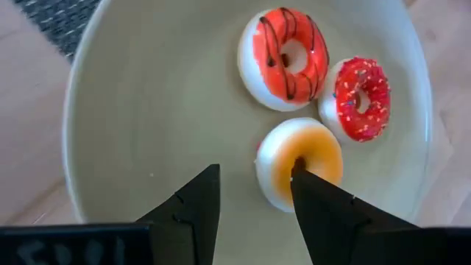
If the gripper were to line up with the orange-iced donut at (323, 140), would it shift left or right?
right
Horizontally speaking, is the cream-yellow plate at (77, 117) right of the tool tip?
no
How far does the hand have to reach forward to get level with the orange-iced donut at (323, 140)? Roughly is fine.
about 2cm
